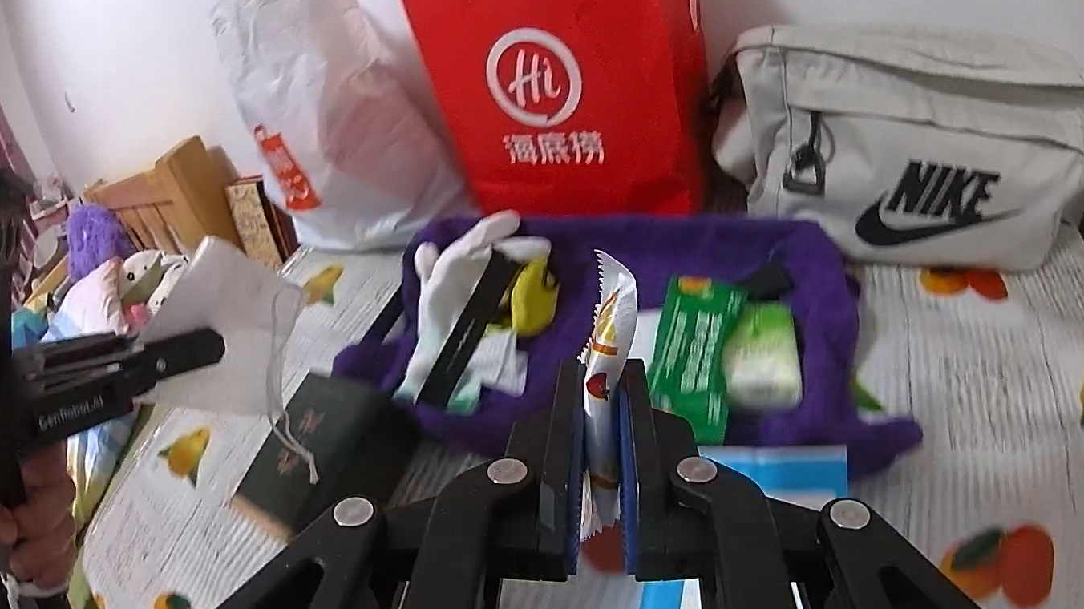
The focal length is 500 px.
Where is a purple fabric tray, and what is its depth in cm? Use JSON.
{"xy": [660, 247], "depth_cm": 40.2}
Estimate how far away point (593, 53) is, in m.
0.350
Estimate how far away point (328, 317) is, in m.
0.438
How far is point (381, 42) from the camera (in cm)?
53.2
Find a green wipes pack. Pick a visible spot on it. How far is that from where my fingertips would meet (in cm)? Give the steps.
Where the fingertips would meet: at (605, 384), depth: about 12.9 cm
Green wipes pack: at (700, 312), depth: about 31.2 cm
Forward = object depth - fingertip depth = 31.2 - 12.9 = 18.3 cm
Right of the fingertips: about 6.2 cm
Down from the fingertips: about 0.4 cm
Straight-line distance = sqrt(forward^2 + right^2 + down^2) = sqrt(18.3^2 + 6.2^2 + 0.4^2) = 19.3 cm
